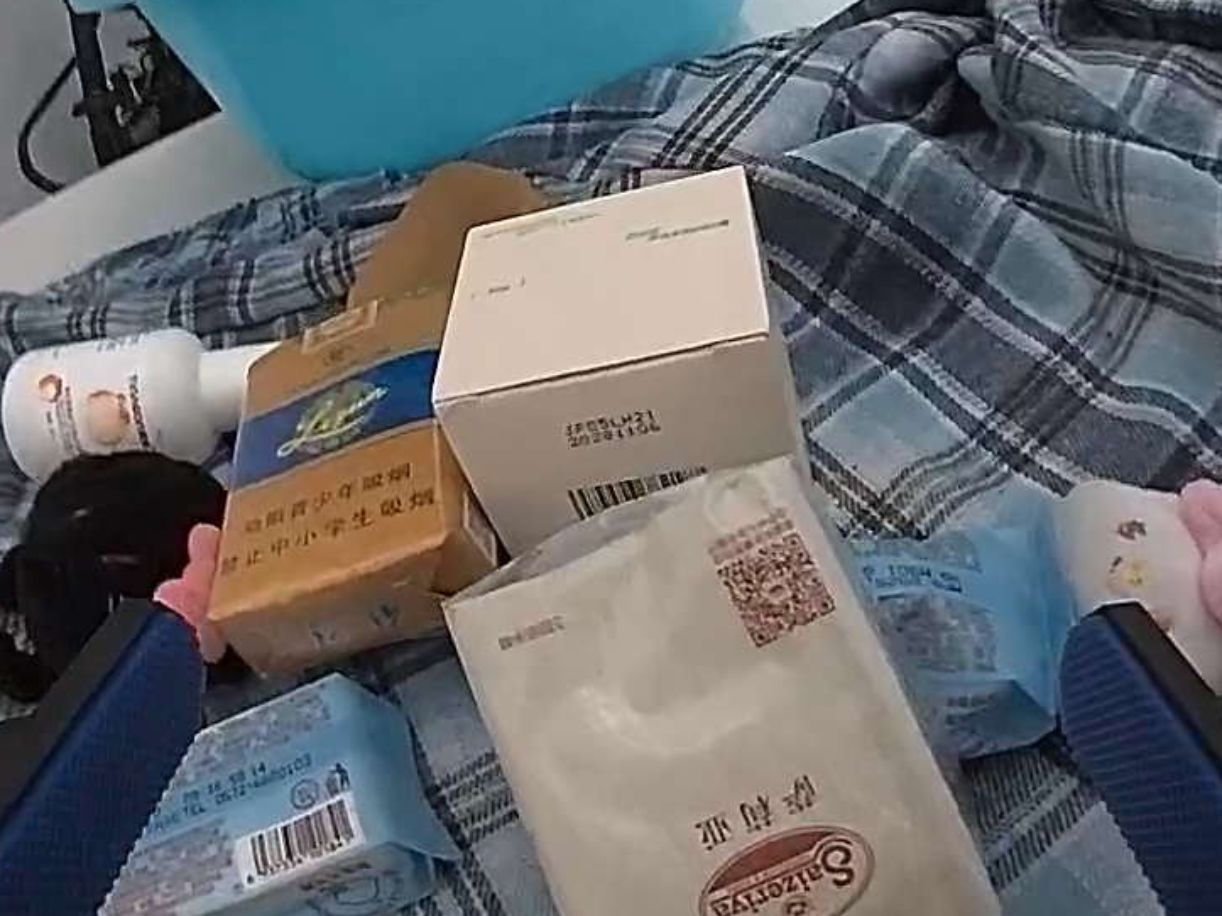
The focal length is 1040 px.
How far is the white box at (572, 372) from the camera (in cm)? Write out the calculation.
Real size ≈ 5.9 cm
Edges: (434, 405), (778, 324)
Size in pixels = √((778 − 434)² + (405 − 324)²) = 353 px
Distance = focal length × real size ÷ size in pixels = 1040 × 5.9 ÷ 353 = 17.4 cm
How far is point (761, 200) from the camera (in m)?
0.254
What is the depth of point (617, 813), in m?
0.127
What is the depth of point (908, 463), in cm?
20.7
